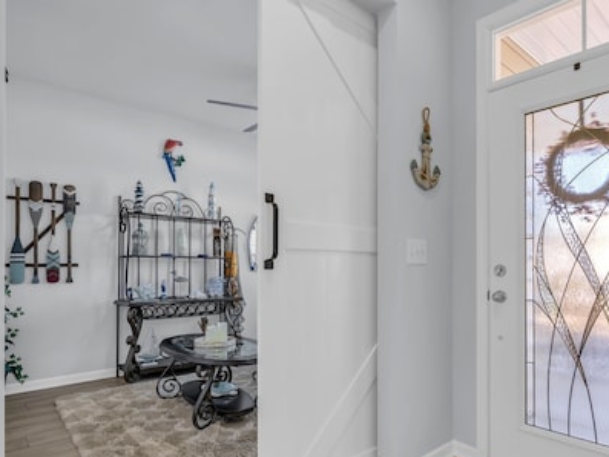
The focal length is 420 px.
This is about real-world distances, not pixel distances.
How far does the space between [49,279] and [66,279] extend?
6.0 inches

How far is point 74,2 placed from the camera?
286 cm

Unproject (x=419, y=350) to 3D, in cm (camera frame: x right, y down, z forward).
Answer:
(61, 64, 209)

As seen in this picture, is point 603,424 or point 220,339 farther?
point 220,339

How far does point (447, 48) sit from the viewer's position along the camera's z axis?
2403 mm

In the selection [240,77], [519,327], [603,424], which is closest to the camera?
[603,424]

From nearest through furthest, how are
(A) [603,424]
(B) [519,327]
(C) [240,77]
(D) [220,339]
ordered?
(A) [603,424]
(B) [519,327]
(D) [220,339]
(C) [240,77]

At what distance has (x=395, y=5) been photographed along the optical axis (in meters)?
2.11

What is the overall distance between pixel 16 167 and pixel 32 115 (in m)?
0.49

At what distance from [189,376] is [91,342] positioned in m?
0.98

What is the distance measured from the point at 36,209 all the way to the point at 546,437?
422 centimetres

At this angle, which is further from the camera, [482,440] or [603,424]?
[482,440]

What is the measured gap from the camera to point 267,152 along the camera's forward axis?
179 centimetres

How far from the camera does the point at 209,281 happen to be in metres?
4.75

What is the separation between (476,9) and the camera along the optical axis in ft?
7.61

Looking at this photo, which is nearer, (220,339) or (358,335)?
(358,335)

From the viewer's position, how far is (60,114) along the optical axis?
4183 mm

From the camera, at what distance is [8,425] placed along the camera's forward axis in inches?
117

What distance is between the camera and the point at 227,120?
4902mm

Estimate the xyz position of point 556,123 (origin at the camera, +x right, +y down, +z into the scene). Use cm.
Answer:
(123, -51, 193)

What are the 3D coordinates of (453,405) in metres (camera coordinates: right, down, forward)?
(0.86, 1.02, 2.25)

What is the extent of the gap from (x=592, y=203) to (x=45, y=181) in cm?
431

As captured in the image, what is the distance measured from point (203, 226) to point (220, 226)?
0.18m
